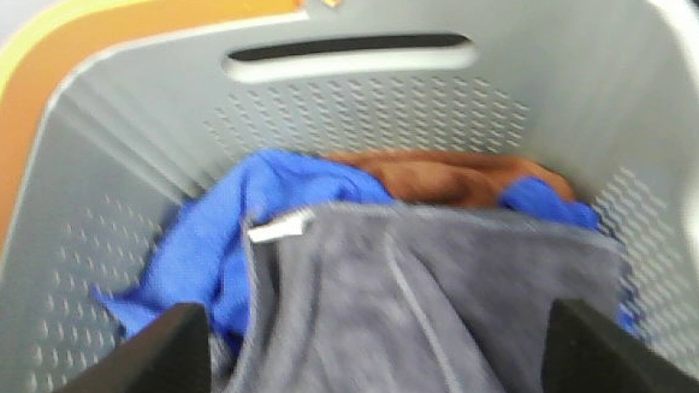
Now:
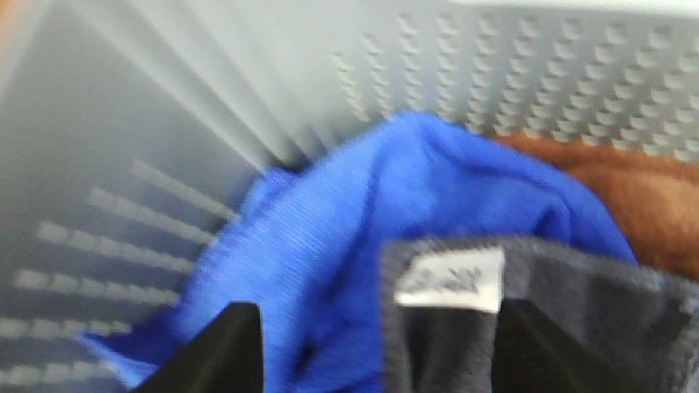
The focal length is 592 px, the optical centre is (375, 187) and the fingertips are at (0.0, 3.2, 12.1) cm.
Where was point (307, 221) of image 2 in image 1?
[207, 219]
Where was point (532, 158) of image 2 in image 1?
[339, 163]
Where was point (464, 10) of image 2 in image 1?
[257, 87]
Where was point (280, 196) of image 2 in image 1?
[190, 210]
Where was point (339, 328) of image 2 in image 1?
[234, 273]
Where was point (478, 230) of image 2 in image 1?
[303, 205]
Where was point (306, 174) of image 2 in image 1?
[203, 197]
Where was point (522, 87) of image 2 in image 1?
[314, 123]
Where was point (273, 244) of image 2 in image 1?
[189, 235]
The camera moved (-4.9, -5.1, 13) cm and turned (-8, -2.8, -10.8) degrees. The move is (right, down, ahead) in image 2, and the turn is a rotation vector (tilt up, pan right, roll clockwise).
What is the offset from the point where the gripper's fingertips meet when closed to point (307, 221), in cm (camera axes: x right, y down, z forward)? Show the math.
Match in image 1: (207, 219)
Lens distortion: small
Without the rotation = (207, 219) rotated by (8, 2.8, 10.8) degrees = (242, 108)
Parallax in y = 108 - 221 = -113 px
Pixels from centre = 108 - 187 = -79 px
Depth = (focal length * move down - pixels from centre * move ahead) / parallax = (592 * (-5.1) - (-79) * 13) / (-113) = (-3019.2 - (-1027)) / (-113) = -1992.2 / (-113) = 17.6 cm
Right of the camera = (x - centre x) * depth / focal length = (307 - 375) * 17.6 / 592 = -2.0 cm
Down from the camera = (y - centre y) * depth / focal length = (221 - 187) * 17.6 / 592 = 1.0 cm
Offset = (right, down, depth) - fingertips = (-2.0, 1.0, 17.6) - (0.0, 3.2, 12.1) = (-2.0, -2.2, 5.5) cm
Is that point where the fingertips would close? no
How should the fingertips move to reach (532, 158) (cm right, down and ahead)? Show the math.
Match in image 1: (339, 163)
Lens distortion: small
Without the rotation = (339, 163) rotated by (8, 2.8, 10.8) degrees = (381, 76)
Parallax in x = 381 - 532 = -151 px
Pixels from centre = 381 - 375 = 6 px
Depth = (focal length * move right - pixels from centre * move ahead) / parallax = (592 * (-4.9) - 6 * 13) / (-151) = (-2900.8 - 78) / (-151) = -2978.8 / (-151) = 19.7 cm
Right of the camera = (x - centre x) * depth / focal length = (532 - 375) * 19.7 / 592 = 5.2 cm
Down from the camera = (y - centre y) * depth / focal length = (158 - 187) * 19.7 / 592 = -1.0 cm
Offset = (right, down, depth) - fingertips = (5.2, -1.0, 19.7) - (0.0, 3.2, 12.1) = (5.2, -4.2, 7.6) cm
Is that point where the fingertips would close? no
